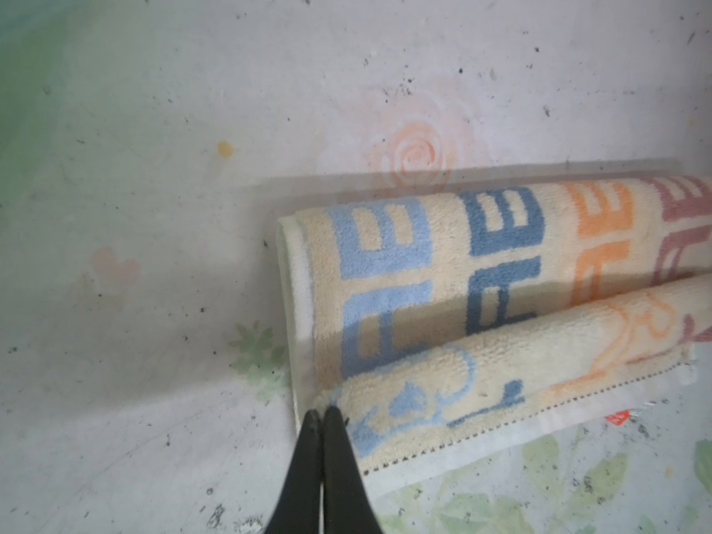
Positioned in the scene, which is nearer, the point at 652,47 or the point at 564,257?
the point at 564,257

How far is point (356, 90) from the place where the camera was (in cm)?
13.3

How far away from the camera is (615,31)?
0.623 ft

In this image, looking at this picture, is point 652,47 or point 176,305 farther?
point 652,47

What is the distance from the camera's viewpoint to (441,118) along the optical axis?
0.150 m

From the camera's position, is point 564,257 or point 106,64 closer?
point 106,64

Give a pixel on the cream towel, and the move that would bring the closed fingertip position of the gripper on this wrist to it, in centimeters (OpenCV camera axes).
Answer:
(484,361), offset (6.0, -1.4, 2.7)

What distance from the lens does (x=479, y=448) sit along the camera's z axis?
0.158 metres

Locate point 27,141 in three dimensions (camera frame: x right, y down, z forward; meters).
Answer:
(-0.113, -0.040, 0.090)

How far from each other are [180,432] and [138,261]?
0.217ft

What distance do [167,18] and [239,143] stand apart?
0.049 meters

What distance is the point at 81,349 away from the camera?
0.330 ft

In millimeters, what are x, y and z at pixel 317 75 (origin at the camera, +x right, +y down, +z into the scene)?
(-17, -77, 125)

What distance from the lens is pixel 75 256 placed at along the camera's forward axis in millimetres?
98

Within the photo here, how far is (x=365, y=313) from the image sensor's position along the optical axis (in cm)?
11.7

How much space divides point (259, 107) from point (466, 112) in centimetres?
10.2

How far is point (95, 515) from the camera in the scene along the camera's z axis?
107mm

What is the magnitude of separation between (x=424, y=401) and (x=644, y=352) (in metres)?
0.132
